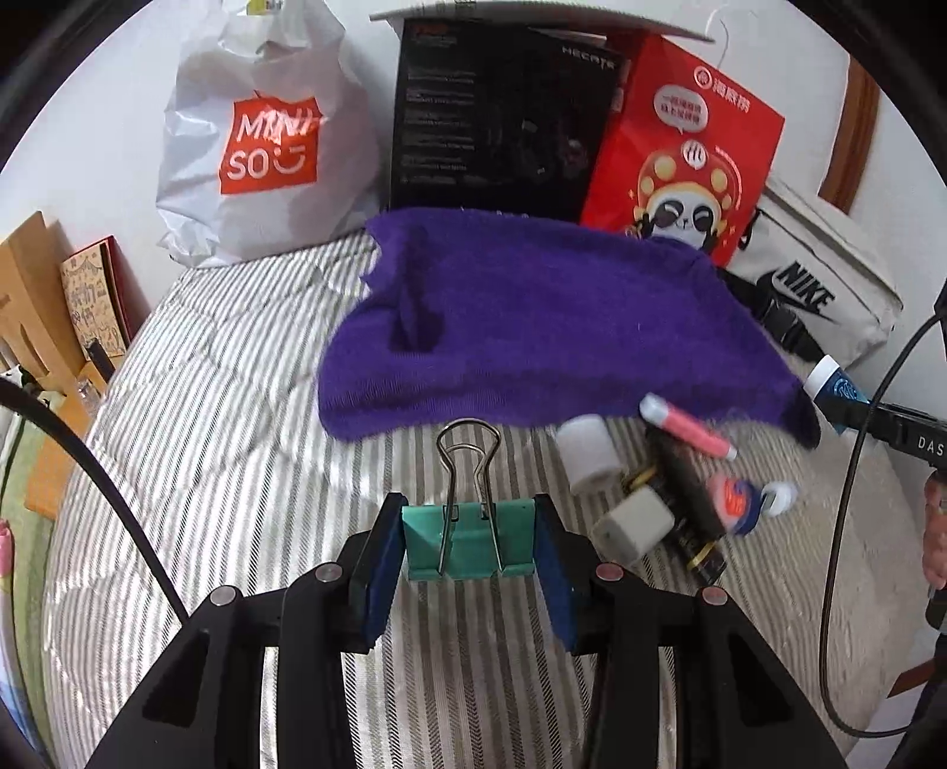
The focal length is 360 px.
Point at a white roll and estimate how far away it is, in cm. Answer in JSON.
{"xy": [585, 452], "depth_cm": 16.7}
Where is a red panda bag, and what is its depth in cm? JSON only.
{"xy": [686, 154], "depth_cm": 26.5}
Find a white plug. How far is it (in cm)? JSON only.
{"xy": [635, 523], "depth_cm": 14.5}
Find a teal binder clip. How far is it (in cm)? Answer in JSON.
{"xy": [470, 542], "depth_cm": 10.8}
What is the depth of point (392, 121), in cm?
25.9
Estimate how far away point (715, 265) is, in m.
0.378
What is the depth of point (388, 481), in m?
0.173
